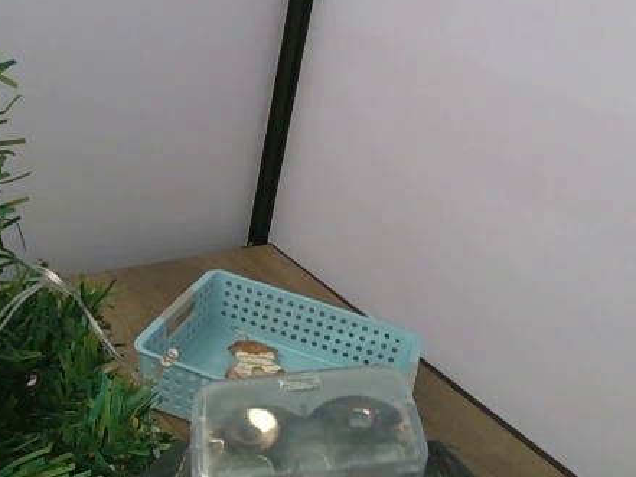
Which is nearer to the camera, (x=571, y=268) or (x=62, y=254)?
(x=571, y=268)

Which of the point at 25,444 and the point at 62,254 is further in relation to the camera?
the point at 62,254

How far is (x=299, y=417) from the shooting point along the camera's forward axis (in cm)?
8.0

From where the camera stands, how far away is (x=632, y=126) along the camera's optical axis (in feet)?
1.987

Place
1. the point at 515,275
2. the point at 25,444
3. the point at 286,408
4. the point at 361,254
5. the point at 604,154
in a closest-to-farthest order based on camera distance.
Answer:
the point at 286,408 < the point at 25,444 < the point at 604,154 < the point at 515,275 < the point at 361,254

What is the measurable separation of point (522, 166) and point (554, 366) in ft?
0.827

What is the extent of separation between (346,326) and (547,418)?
28.1cm

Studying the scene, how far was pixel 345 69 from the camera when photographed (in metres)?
0.905

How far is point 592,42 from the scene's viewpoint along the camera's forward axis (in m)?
0.627

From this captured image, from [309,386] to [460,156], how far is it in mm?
720

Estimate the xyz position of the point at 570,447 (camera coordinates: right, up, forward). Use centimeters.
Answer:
(31.6, -26.2, 69.7)

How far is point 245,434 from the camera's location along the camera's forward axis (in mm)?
78

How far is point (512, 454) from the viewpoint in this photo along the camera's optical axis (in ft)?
2.226

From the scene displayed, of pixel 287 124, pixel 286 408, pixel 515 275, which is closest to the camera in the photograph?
pixel 286 408

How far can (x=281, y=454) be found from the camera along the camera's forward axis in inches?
2.98

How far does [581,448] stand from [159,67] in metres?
0.781

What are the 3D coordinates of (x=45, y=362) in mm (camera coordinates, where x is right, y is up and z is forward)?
(-100, -45, 200)

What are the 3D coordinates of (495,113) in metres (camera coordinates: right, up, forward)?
(0.222, 0.157, 0.722)

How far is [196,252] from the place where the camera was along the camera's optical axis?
105.7 centimetres

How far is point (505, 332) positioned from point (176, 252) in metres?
0.588

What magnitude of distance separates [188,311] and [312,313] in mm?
163

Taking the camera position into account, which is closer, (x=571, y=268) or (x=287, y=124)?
(x=571, y=268)

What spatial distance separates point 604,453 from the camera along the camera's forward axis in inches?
26.19
